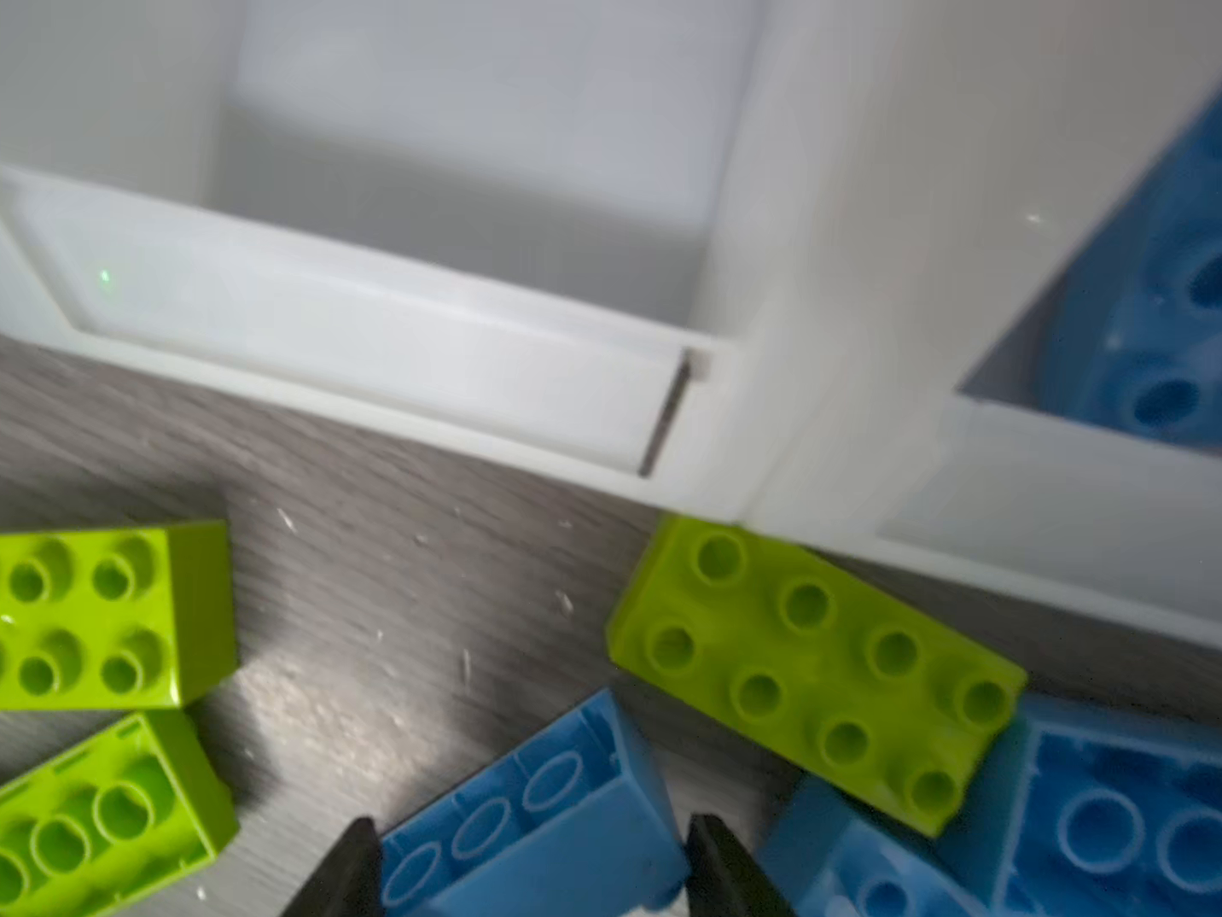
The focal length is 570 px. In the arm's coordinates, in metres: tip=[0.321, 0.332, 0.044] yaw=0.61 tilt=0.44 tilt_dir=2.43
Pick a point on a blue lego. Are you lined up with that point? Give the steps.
Blue lego: pixel (549, 844)
Going straight down, the gripper lands at: (533, 843)
Offset right in the image ≈ 0.003 m
Offset up in the image ≈ 0.004 m
Image right, in the arm's axes = (cos(yaw), sin(yaw)) = (cos(0.61), sin(0.61)) = (0.820, 0.573)
Image up, in the arm's axes = (-sin(yaw), cos(yaw)) = (-0.573, 0.820)
Move = offset right · image right + offset up · image up = 0.003 · (0.820, 0.573) + 0.004 · (-0.573, 0.820) = (0.000, 0.005) m
New position = tip + move = (0.321, 0.332) + (0.000, 0.005) = (0.321, 0.337) m
Distance to move = √(0.000² + 0.005²) = 0.005 m
Lined up (within 0.02 m)? 0.005 < 0.02, so yes
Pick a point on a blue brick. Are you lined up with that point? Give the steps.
Blue brick: pixel (1146, 830)
Going straight down, the gripper lands at: (533, 843)
Offset right in the image ≈ 0.102 m
Offset up in the image ≈ 0.002 m
Image right, in the arm's axes = (cos(yaw), sin(yaw)) = (cos(0.61), sin(0.61)) = (0.820, 0.573)
Image up, in the arm's axes = (-sin(yaw), cos(yaw)) = (-0.573, 0.820)
Move = offset right · image right + offset up · image up = 0.102 · (0.820, 0.573) + 0.002 · (-0.573, 0.820) = (0.082, 0.060) m
New position = tip + move = (0.321, 0.332) + (0.082, 0.060) = (0.403, 0.392) m
Distance to move = √(0.082² + 0.060²) = 0.102 m
Lined up (within 0.02 m)? 0.102 ≥ 0.02, so no
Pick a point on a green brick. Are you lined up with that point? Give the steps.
Green brick: pixel (747, 627)
Going straight down, the gripper lands at: (533, 843)
Offset right in the image ≈ 0.035 m
Offset up in the image ≈ 0.033 m
Image right, in the arm's axes = (cos(yaw), sin(yaw)) = (cos(0.61), sin(0.61)) = (0.820, 0.573)
Image up, in the arm's axes = (-sin(yaw), cos(yaw)) = (-0.573, 0.820)
Move = offset right · image right + offset up · image up = 0.035 · (0.820, 0.573) + 0.033 · (-0.573, 0.820) = (0.010, 0.047) m
New position = tip + move = (0.321, 0.332) + (0.010, 0.047) = (0.331, 0.379) m
Distance to move = √(0.010² + 0.047²) = 0.048 m
Lined up (within 0.02 m)? 0.048 ≥ 0.02, so no
